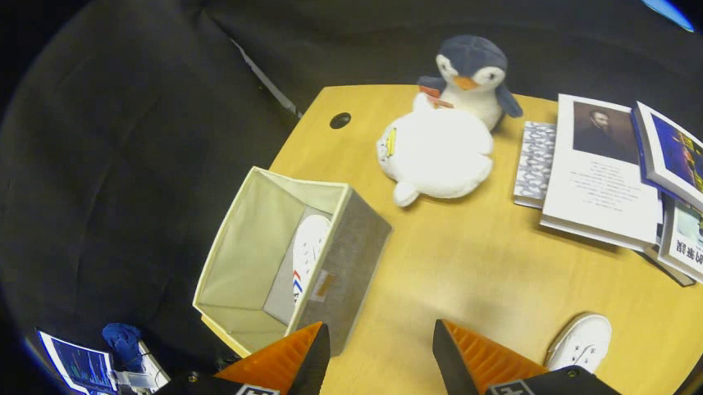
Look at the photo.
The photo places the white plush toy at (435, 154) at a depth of 36.0 centimeters.
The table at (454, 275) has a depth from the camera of 36.5 centimeters.
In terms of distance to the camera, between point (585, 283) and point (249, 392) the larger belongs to point (585, 283).
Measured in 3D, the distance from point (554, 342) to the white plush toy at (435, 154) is 35.8 centimeters.
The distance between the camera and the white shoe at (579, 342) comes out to 19.5 centimeters.
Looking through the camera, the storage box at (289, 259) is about 51.0 centimeters away.
